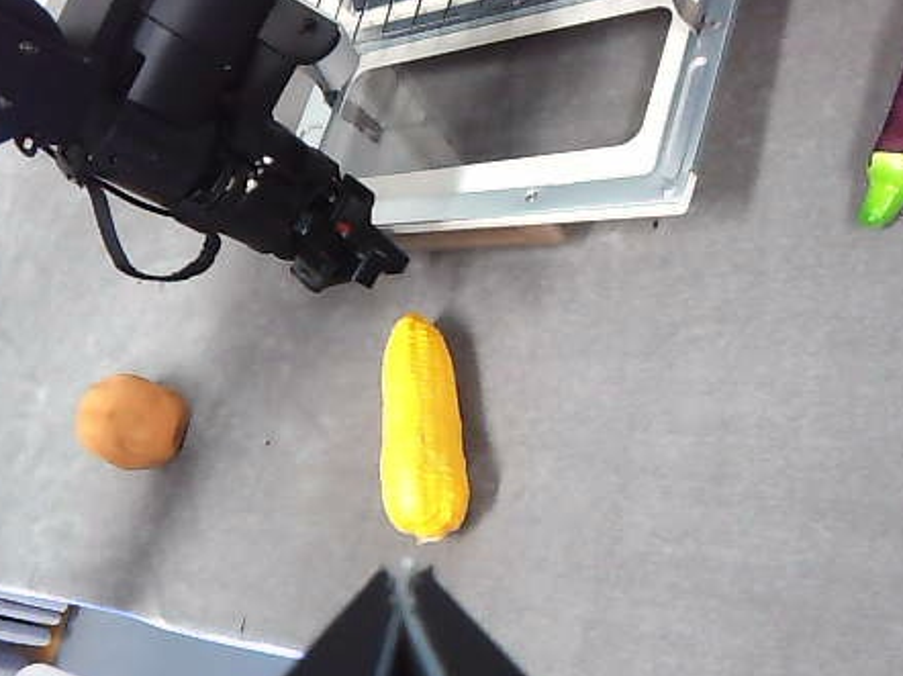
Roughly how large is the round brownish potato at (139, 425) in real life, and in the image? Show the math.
Real size ≈ 7.2 cm
Opposite edges: (79, 402), (182, 442)
Size in pixels = √((182 − 79)² + (442 − 402)²) = 110 px
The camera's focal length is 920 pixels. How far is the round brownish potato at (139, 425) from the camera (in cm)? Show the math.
Distance = focal length × real size ÷ size in pixels = 920 × 7.2 ÷ 110 = 60.2 cm
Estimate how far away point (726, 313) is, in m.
0.451
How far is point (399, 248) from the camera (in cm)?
59.1
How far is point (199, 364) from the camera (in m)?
0.664
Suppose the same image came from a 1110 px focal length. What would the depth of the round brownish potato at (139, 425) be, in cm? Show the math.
Distance = focal length × real size ÷ size in pixels = 1110 × 7.2 ÷ 110 = 72.7 cm
